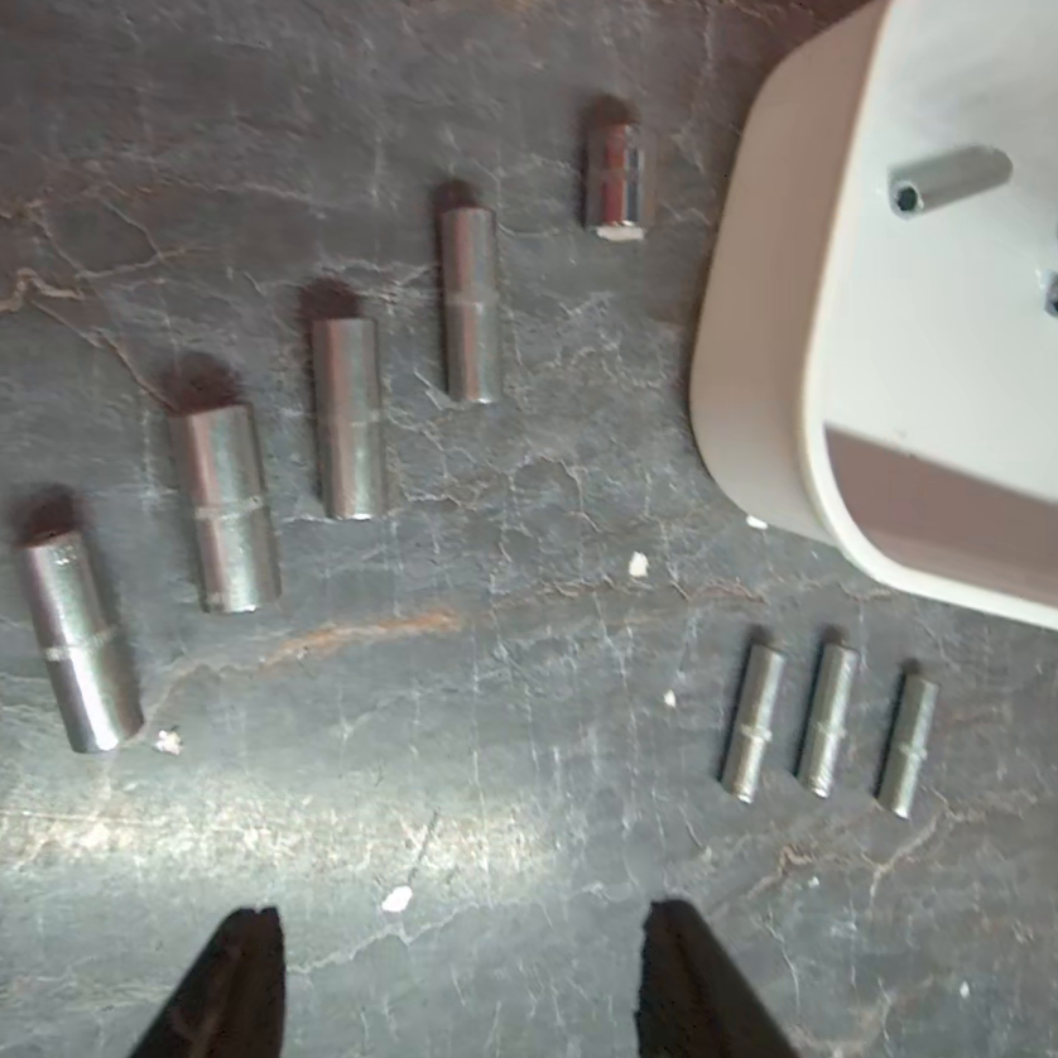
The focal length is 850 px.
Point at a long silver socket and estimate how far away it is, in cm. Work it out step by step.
Location: (85, 652)
Edges: (49, 535), (113, 748)
Size in the image = sqrt((113 - 49)**2 + (748 - 535)**2) = 222 px
Physical size ~ 4.8 cm
Depth = focal length * physical size / size in the image = 850 * 4.8 / 222 = 18.4 cm
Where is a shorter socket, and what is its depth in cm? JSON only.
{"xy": [759, 695], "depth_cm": 27.7}
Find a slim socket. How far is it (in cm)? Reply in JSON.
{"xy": [346, 336], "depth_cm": 21.1}
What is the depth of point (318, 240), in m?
0.220
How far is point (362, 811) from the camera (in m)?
0.237
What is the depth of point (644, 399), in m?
0.262
